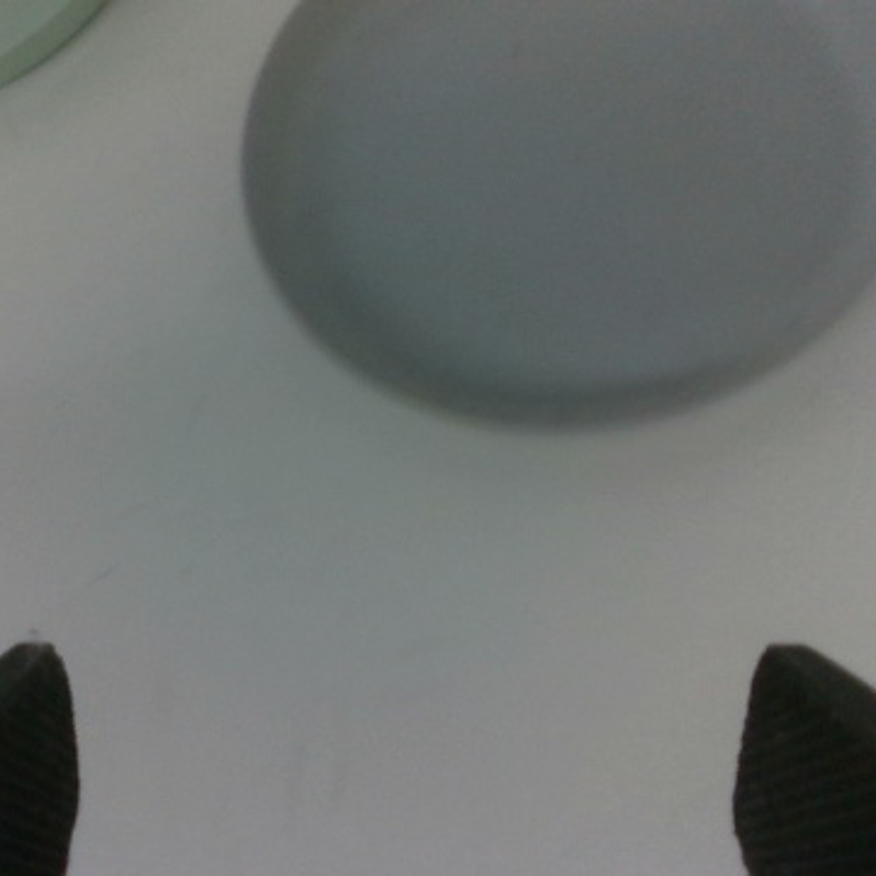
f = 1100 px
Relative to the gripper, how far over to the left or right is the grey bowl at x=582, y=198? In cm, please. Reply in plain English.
About 6.1 centimetres to the right.
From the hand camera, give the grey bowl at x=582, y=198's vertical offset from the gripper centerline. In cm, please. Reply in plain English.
Shift 2.9 centimetres up to line up.
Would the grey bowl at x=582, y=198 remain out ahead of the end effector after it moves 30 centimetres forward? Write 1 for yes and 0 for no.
0
